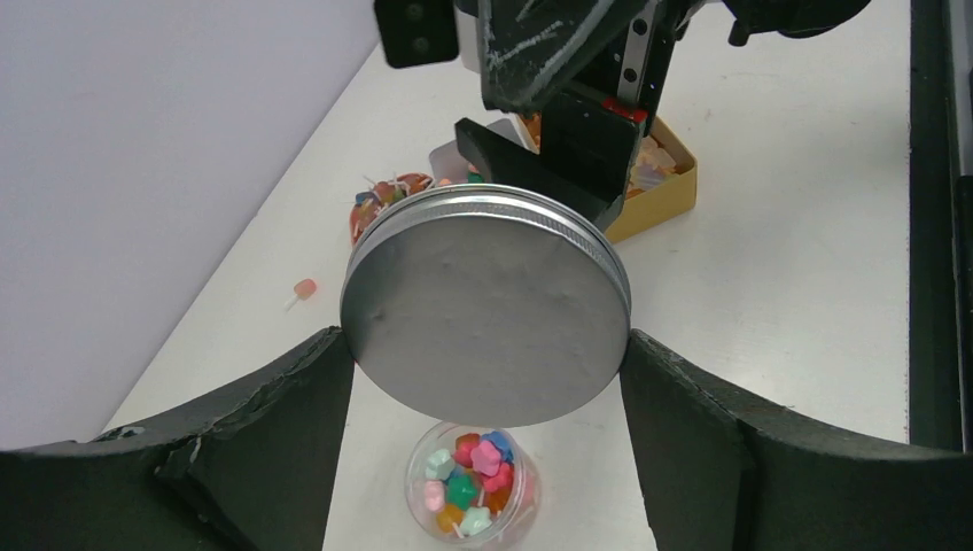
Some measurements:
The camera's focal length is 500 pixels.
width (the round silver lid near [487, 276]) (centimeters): 7.6
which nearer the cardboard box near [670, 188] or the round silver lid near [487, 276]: round silver lid
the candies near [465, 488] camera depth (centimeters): 35.2
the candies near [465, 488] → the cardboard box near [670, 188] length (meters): 0.296
